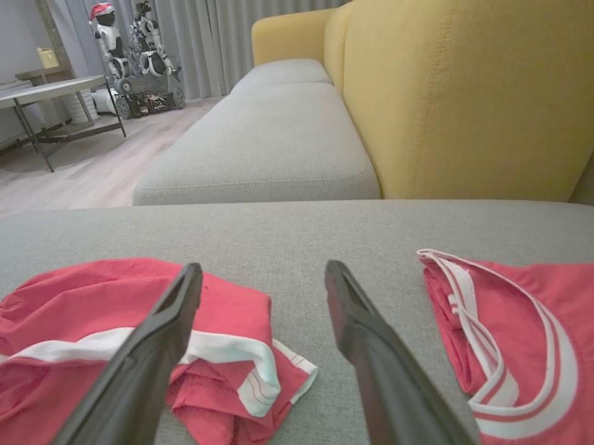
What distance separates the point at (98, 216) from the point at (460, 236)? Answer in inches.
Answer:
About 20.7 inches, straight-line.
How far back from the lens is the point at (245, 84)? Answer in inches.
Answer:
The point at (245, 84) sits about 74.1 inches away.
Compute the norm of the vector from the point at (245, 84) to the point at (334, 49). Answer in inches.
Answer:
21.2 inches
Which is farther out, the point at (98, 216) or the point at (241, 23)?
Answer:
Looks like the point at (241, 23).
How far from the camera would you say the point at (460, 236) is? Answer in inches.
Answer:
Roughly 14.6 inches.
